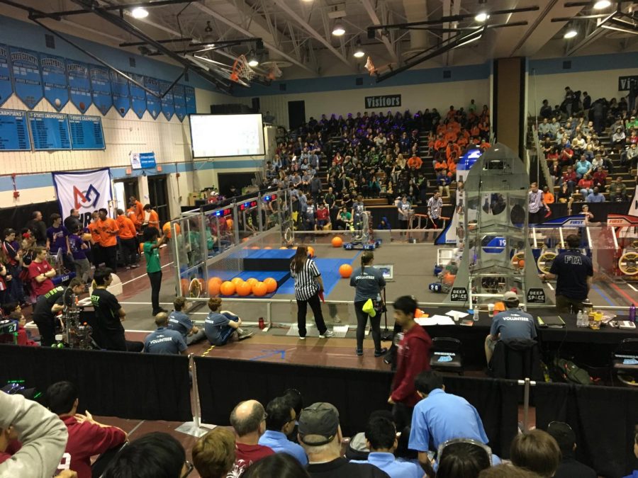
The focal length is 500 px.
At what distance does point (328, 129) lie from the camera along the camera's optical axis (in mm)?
27156

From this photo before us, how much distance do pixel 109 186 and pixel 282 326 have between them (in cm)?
1061

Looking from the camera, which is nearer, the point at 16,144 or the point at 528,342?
the point at 528,342

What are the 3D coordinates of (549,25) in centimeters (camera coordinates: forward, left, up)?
(1672, -772, 716)

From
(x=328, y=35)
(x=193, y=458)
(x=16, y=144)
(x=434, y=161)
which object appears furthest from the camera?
(x=434, y=161)

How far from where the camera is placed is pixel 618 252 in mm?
11195

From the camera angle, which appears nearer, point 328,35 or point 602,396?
point 602,396

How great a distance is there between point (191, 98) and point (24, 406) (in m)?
23.3

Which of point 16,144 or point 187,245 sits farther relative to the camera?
point 16,144

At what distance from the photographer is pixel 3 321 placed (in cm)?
717

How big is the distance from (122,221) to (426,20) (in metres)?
13.8

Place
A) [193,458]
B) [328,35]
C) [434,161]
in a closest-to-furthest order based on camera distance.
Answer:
[193,458] < [328,35] < [434,161]

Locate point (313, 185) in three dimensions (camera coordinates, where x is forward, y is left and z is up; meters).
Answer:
(21.94, 0.23, 2.37)

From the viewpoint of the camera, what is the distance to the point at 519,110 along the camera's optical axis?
24109 mm

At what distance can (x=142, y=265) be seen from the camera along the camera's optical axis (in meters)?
15.1

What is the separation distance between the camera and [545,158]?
22062 mm

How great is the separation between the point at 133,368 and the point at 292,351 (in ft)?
9.39

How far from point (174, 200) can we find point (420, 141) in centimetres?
1288

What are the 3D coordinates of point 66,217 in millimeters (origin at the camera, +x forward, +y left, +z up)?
(14633, 7425, 646)

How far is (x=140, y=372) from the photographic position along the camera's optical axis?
5586mm

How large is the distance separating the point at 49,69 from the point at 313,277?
38.2ft

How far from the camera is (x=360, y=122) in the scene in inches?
1055

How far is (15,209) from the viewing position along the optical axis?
12844 mm
